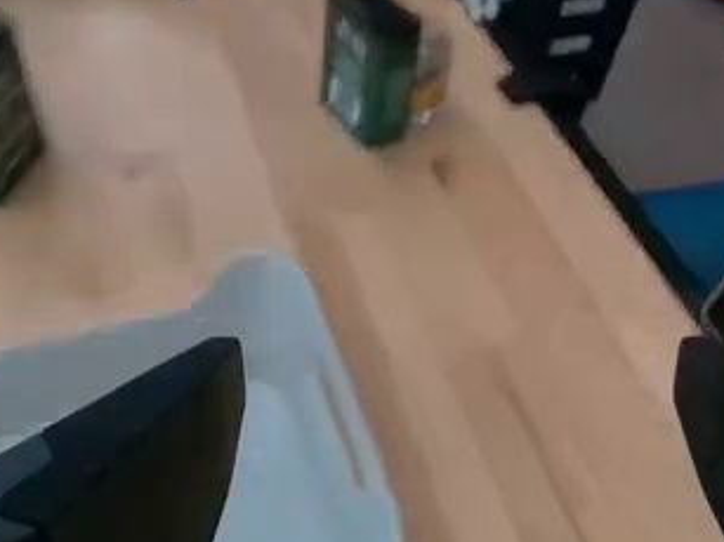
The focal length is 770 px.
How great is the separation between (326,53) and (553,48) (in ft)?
1.20

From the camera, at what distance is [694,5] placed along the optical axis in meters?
2.20

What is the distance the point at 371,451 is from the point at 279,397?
4.07 inches

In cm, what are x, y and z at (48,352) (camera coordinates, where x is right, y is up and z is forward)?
(-11.7, -3.0, 28.8)

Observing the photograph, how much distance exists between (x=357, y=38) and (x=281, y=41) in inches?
4.79

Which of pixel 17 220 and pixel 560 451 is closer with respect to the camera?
pixel 560 451

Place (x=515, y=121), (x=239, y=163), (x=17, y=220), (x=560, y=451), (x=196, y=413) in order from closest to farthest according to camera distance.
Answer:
(x=196, y=413) < (x=560, y=451) < (x=17, y=220) < (x=239, y=163) < (x=515, y=121)

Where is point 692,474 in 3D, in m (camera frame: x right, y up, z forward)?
(0.144, -0.089, 0.329)

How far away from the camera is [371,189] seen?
1.416 ft

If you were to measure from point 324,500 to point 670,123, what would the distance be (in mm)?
1762

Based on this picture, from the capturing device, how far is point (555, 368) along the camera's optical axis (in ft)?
1.18

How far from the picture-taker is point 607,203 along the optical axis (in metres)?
0.44

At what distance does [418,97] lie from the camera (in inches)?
18.07

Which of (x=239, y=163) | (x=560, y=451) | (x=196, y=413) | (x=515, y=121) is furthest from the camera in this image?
(x=515, y=121)

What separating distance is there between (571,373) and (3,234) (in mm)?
288

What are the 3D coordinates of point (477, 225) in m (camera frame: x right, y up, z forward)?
(0.064, 0.026, 0.420)

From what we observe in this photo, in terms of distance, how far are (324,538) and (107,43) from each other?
0.36 m

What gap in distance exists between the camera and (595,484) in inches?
12.74

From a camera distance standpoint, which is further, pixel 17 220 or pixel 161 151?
pixel 161 151

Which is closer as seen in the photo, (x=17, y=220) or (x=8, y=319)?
(x=8, y=319)

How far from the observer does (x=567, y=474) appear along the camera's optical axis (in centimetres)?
32.6

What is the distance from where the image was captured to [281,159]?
0.44 meters

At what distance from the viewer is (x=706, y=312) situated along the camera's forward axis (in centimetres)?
37.1
